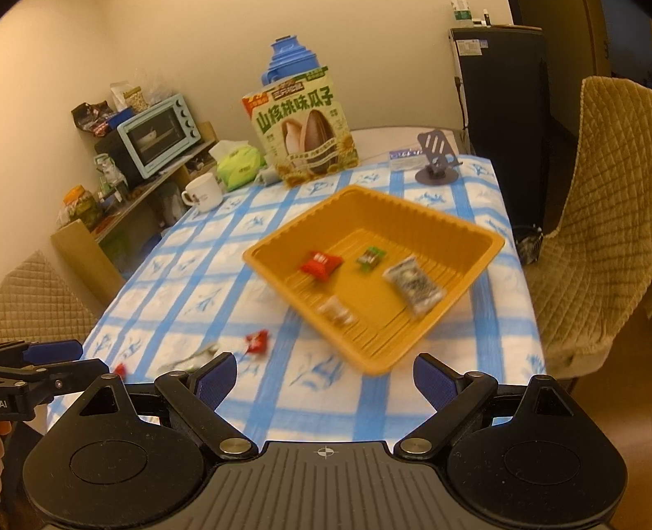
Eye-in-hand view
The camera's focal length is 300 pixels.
- Any idea how far the point at (412, 93) is from the orange tray seen at (424, 219) (cm)? Reply in plain English.
- The Euclidean distance from the point at (412, 93) to the orange tray seen at (424, 219) measures 100.5 centimeters.
- Camera-to-point at (61, 332) range (cm)? Reply in plain English.
- Along the camera's viewing axis, the point at (61, 332) is 85.0 centimeters out.
- Range to the orange tray seen at (424, 219) (cm)? Reply in plain English.
- The distance between the lens and the orange tray seen at (424, 219) is 38.8 centimeters.
- Are the camera and the point at (505, 272) less than 20 centimeters apart? (Y/N)
- N.
- Has the point at (471, 363) got more than 10 centimeters of space between it and the camera? (Y/N)
- Y.
- Could you check which is nearer to the camera, the point at (116, 60) or the point at (503, 70)? Reply in plain English.
- In the comparison between the point at (116, 60) and the point at (503, 70), the closer to the camera is the point at (503, 70).
